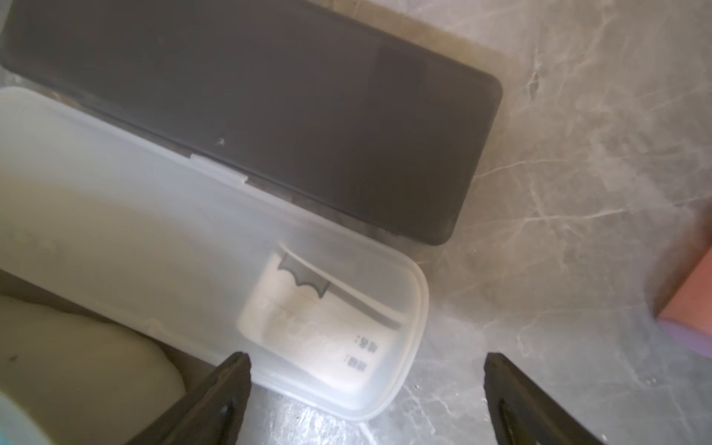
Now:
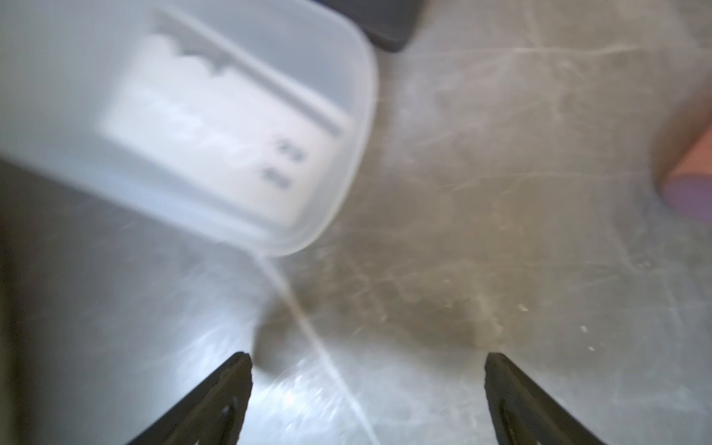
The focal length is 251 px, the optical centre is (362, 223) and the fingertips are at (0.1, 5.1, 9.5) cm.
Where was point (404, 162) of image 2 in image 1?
[444, 307]
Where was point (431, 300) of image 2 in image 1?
[471, 415]
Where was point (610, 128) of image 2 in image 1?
[608, 272]
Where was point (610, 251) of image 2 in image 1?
[620, 371]
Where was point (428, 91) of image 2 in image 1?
[459, 254]
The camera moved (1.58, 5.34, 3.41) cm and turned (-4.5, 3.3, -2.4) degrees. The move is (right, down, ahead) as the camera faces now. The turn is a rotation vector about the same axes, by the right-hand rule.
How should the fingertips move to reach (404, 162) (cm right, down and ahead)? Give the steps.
In image 1: (444, 307)
Lens distortion: small, but non-square pixels can throw off triangulation
Depth by eye ≈ 9.8 cm
Right of the camera ≈ 1.7 cm
Down from the camera ≈ -2.2 cm
From the fingertips = (right, down, depth) - fingertips = (1.7, -2.2, 9.8) - (0.1, 5.1, 9.5) = (1.6, -7.3, 0.3) cm
Would closing now pinch that exact spot? no
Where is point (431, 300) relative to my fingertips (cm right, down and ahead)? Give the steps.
In image 1: (471, 415)
Lens distortion: small, but non-square pixels can throw off triangulation
Depth by eye ≈ 10.3 cm
Right of the camera ≈ 2.8 cm
Down from the camera ≈ 2.9 cm
From the fingertips = (right, down, depth) - fingertips = (2.8, 2.9, 10.3) - (0.1, 5.1, 9.5) = (2.7, -2.2, 0.8) cm
Would closing now pinch that exact spot? no
